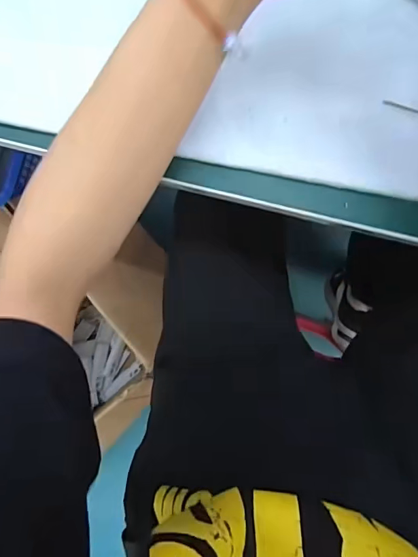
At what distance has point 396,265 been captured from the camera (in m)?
0.443

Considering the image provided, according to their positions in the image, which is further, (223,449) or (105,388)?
(105,388)

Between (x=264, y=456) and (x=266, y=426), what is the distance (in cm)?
3.0

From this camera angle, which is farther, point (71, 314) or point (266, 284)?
point (266, 284)

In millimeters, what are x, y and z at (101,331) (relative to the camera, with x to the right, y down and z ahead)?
(-243, 114, 931)

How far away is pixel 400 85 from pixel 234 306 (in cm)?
29.8

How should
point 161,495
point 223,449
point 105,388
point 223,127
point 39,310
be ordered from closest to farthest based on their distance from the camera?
point 39,310 → point 223,127 → point 161,495 → point 223,449 → point 105,388

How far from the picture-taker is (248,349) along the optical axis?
496 mm

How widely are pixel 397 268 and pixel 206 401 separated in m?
0.249

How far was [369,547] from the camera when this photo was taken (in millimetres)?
271

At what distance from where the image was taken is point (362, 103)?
0.834ft

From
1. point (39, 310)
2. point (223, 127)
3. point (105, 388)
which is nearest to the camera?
point (39, 310)

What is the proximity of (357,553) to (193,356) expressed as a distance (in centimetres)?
25.1

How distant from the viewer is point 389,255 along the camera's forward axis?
445mm

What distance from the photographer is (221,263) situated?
48.5cm

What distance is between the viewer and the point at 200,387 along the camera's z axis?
0.483 meters

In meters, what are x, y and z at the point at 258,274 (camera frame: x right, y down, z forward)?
(0.057, -0.007, 0.491)

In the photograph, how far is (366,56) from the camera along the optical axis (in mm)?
245

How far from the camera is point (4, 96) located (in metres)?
0.280

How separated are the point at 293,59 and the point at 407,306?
0.290m

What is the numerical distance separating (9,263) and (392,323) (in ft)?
1.227

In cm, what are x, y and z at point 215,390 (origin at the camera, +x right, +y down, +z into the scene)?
(0.5, 12.4, 48.6)

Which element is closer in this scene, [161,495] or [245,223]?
[161,495]
